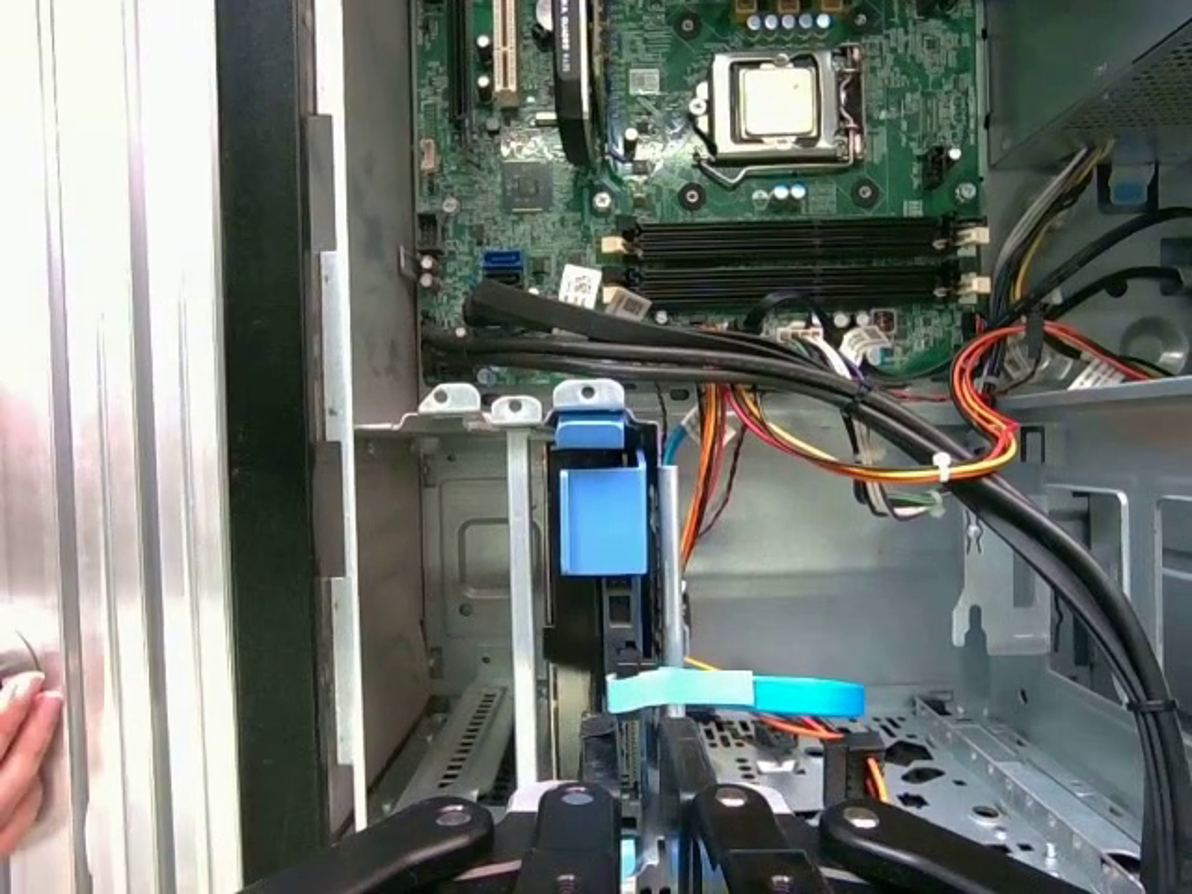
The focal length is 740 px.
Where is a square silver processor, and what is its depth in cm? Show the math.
Location: (775, 97)
Edge pixels: (738, 102), (816, 99)
Size in the image = √((816 - 738)² + (102 - 99)²) = 78 px
True size ≈ 3.4 cm
Depth = focal length × true size / size in the image = 740 × 3.4 / 78 = 32.3 cm
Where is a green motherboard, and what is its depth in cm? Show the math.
Location: (498, 187)
Edge pixels: (418, 164), (978, 156)
Size in the image = √((978 - 418)² + (164 - 156)²) = 560 px
True size ≈ 24.3 cm
Depth = focal length × true size / size in the image = 740 × 24.3 / 560 = 32.1 cm
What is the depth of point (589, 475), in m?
0.181
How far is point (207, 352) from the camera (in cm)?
34.2
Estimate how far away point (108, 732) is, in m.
0.347
